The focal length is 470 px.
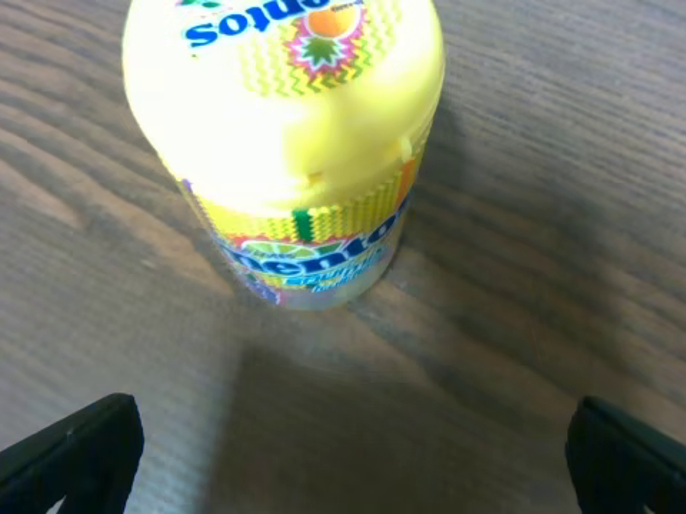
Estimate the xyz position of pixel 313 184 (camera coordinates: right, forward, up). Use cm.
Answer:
(-0.5, 7.5, 1.2)

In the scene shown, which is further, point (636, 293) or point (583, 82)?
point (583, 82)

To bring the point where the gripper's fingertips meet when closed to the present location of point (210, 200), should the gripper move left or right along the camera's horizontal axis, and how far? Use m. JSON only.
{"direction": "left", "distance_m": 0.024}

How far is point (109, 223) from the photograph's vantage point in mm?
162

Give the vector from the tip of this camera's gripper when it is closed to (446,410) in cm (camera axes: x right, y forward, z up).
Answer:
(3.1, 4.4, -1.3)

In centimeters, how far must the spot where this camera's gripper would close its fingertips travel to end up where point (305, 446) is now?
4.7

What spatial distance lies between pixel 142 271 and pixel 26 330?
0.039 m

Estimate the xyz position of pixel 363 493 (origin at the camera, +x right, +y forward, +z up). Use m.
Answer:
(0.006, 0.131, -0.067)

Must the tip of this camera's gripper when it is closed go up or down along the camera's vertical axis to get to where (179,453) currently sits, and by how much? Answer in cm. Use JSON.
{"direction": "down", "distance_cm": 2.3}

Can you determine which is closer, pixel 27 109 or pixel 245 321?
pixel 245 321

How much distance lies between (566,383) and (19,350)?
17.1 centimetres

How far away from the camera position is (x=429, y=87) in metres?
0.076

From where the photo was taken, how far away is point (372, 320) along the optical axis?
0.150 meters

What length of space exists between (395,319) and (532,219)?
0.206ft

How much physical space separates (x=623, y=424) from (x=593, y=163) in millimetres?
126

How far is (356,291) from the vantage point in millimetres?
144

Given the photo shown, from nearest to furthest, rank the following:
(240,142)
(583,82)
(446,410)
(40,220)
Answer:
(240,142), (446,410), (40,220), (583,82)

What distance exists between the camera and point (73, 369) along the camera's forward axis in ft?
0.469

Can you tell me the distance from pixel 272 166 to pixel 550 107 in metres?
0.153

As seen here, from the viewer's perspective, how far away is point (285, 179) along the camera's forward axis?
74 millimetres

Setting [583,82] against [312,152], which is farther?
[583,82]

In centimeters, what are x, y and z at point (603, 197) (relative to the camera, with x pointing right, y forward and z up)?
(9.6, 16.8, 2.2)

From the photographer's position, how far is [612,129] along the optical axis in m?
0.180

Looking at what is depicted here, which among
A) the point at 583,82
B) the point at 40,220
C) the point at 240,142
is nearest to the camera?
the point at 240,142

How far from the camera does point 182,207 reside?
0.540ft

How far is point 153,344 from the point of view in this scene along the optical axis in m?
0.146

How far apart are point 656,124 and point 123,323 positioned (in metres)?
0.211
